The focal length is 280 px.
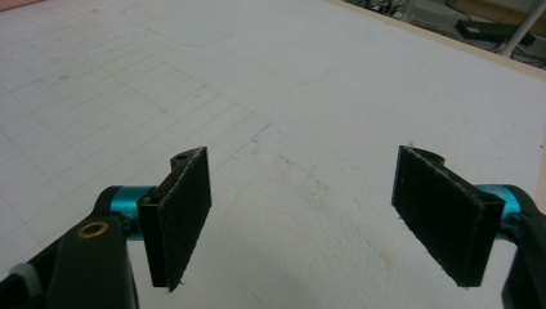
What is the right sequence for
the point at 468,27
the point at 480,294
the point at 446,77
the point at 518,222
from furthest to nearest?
the point at 468,27 > the point at 446,77 > the point at 480,294 > the point at 518,222

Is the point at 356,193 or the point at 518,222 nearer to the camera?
the point at 518,222

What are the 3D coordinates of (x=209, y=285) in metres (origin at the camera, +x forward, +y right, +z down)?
(0.153, -0.035, 0.072)

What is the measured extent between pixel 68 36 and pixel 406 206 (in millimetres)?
375

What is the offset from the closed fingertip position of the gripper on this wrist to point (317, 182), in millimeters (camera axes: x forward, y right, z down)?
(90, 23, 14)

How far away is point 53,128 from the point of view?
8.63 inches

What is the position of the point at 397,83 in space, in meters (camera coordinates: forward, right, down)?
(0.290, 0.129, -0.074)

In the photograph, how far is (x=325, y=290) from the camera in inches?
6.12

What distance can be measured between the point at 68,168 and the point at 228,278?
0.139 meters

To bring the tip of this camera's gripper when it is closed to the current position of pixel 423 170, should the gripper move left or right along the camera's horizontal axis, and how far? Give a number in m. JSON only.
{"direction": "right", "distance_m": 0.037}

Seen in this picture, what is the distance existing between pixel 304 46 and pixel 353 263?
247 mm

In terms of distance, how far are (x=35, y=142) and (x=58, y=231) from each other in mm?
86

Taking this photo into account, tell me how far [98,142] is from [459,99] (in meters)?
0.330

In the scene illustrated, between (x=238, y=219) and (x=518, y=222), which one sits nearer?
(x=518, y=222)

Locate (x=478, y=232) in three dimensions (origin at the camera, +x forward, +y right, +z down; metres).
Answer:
(0.067, 0.049, 0.019)

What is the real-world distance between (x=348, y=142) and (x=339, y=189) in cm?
4.9

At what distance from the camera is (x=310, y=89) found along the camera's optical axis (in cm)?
27.2

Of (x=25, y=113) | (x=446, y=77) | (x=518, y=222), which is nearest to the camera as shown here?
(x=518, y=222)

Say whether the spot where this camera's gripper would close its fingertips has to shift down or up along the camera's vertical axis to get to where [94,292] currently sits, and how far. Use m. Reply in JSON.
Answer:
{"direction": "down", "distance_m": 0.017}

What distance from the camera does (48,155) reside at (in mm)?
202

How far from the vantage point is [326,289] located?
0.156 m

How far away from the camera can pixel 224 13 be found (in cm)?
36.9

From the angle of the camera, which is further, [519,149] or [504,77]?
[504,77]

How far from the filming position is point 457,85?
29.5 cm

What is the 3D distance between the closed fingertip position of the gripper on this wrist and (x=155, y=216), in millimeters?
59

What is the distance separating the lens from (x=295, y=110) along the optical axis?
251mm

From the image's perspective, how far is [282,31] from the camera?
346mm
